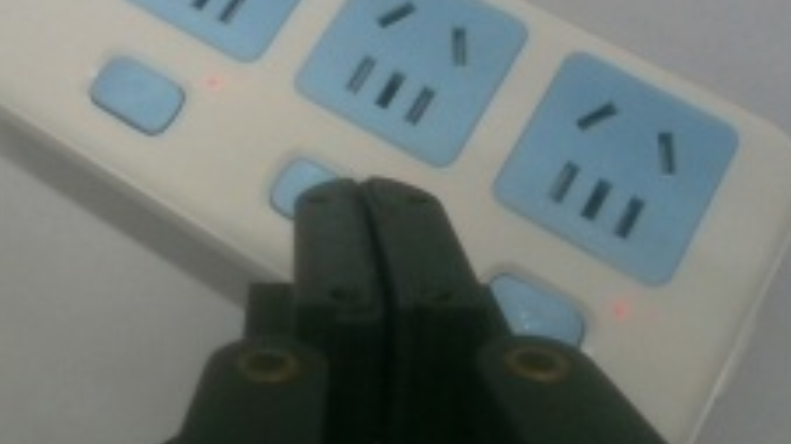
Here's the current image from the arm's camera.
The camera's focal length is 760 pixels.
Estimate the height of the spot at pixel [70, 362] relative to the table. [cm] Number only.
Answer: 0.0
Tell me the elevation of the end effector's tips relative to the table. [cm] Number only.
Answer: 5.2
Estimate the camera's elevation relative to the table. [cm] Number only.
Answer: 16.3
